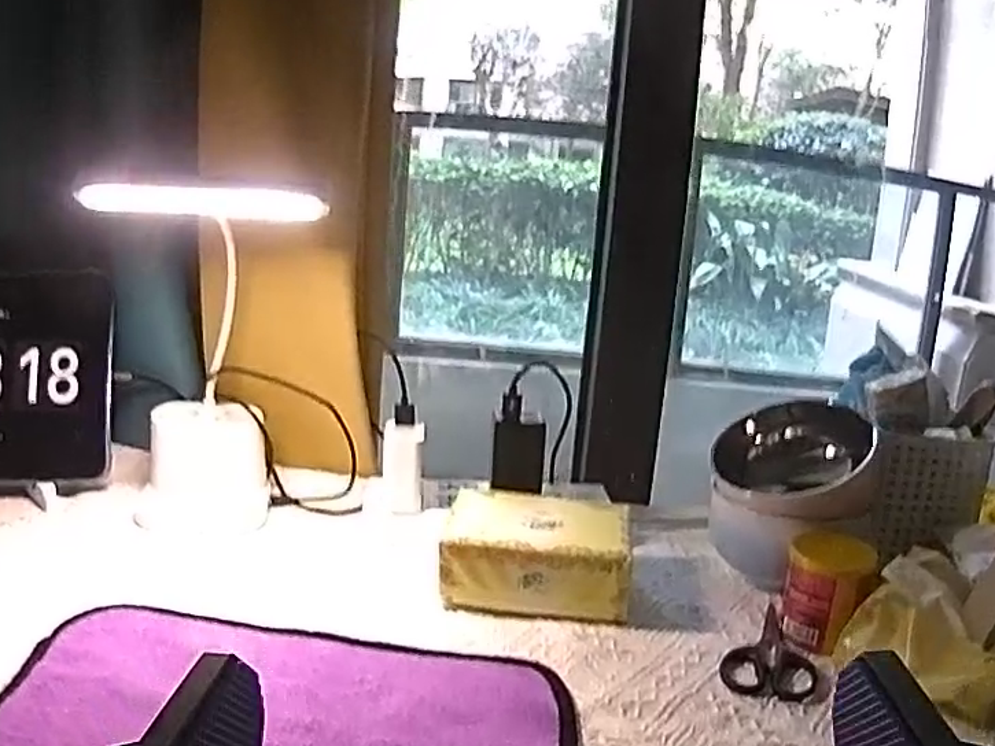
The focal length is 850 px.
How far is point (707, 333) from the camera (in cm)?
246.5
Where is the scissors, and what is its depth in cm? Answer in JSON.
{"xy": [767, 671], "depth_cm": 47.3}
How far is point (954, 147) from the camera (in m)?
2.208
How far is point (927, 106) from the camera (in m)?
2.196
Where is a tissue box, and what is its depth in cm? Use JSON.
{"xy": [516, 554], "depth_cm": 51.7}
